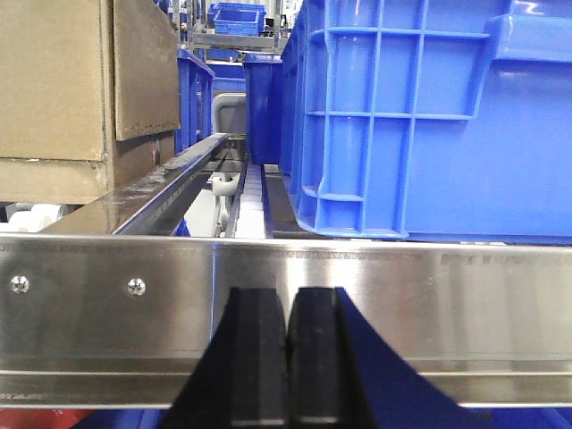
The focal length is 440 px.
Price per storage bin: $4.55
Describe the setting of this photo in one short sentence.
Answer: It looks like an industrial area with a metal frame or conveyor, plastic containers and cardboard.
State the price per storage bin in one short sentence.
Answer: Each storage bin costs $4.55.
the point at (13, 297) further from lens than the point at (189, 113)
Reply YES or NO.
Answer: NO
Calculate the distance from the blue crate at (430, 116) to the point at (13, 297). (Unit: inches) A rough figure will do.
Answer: 10in
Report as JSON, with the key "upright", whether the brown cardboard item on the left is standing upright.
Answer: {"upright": true}
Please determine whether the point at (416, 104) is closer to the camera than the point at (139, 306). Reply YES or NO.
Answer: NO
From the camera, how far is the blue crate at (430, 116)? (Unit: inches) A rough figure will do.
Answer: 11in
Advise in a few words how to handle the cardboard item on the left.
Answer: Grip gently to avoid crushing it.
